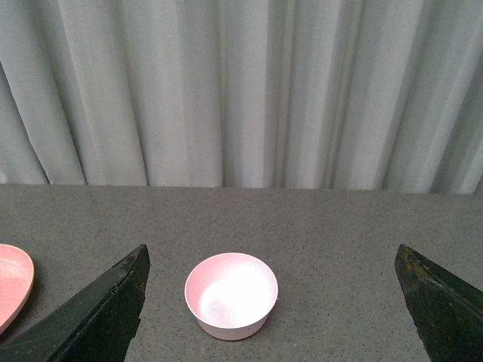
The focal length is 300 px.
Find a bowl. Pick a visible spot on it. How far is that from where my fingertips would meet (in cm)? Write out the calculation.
Where the fingertips would meet: pixel (265, 252), depth: about 10.0 cm
Bowl: pixel (232, 295), depth: about 43.5 cm
Forward = object depth - fingertip depth = 43.5 - 10.0 = 33.5 cm
Right of the fingertips: about -2.2 cm
Down from the fingertips: about 13.8 cm
Total distance = sqrt(forward^2 + right^2 + down^2) = sqrt(33.5^2 + (-2.2)^2 + 13.8^2) = 36.3 cm
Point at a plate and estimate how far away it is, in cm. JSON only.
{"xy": [11, 289], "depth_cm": 43.6}
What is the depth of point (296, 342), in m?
0.375
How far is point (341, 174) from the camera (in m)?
0.727
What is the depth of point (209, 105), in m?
0.600
